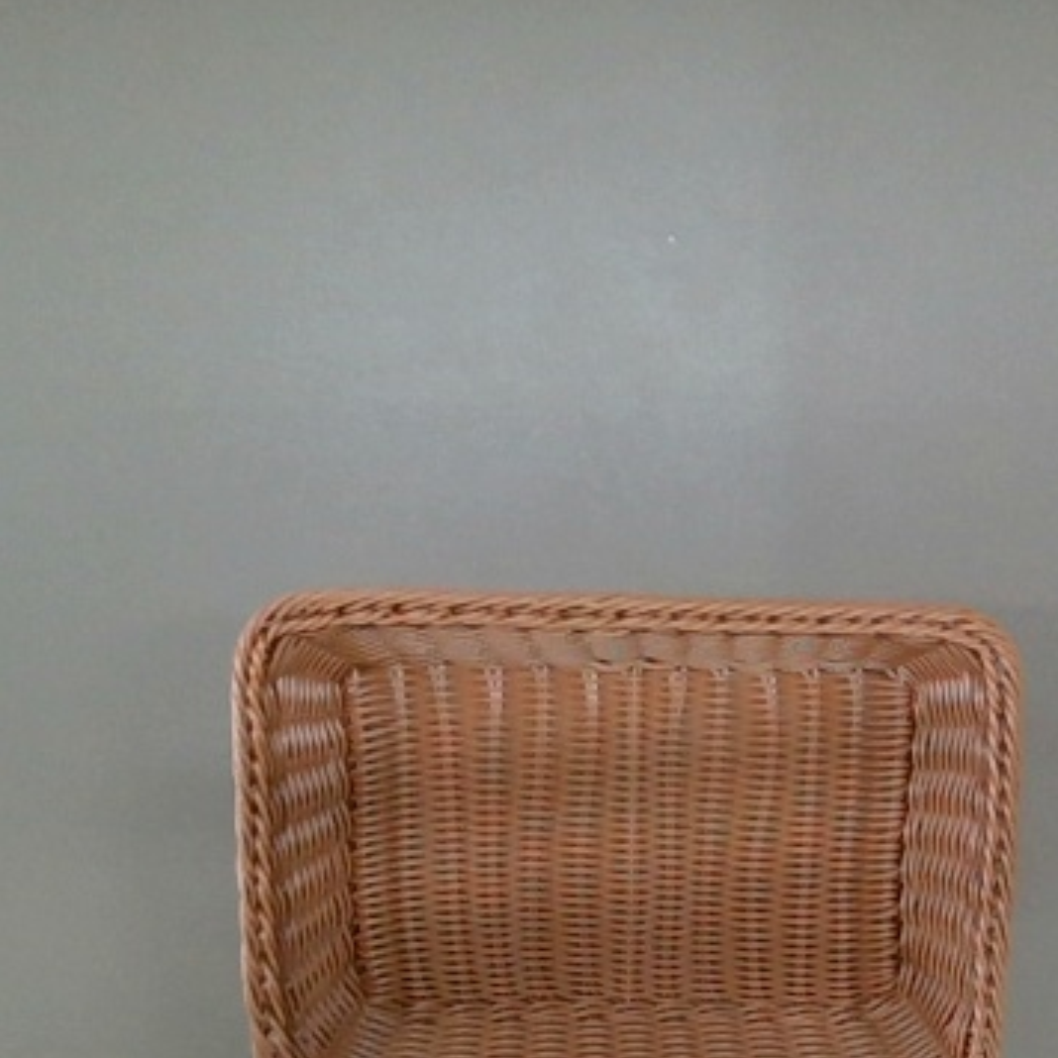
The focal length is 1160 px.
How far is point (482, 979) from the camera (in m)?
0.571
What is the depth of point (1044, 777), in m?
0.578
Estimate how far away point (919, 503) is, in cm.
55.4
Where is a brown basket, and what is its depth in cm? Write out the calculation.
Location: (592, 857)
Edges: (242, 857), (1011, 857)
Apparent size = 1011 − 242 = 769 px
Real size ≈ 34.0 cm
Depth = focal length × real size / apparent size = 1160 × 34.0 / 769 = 51.3 cm
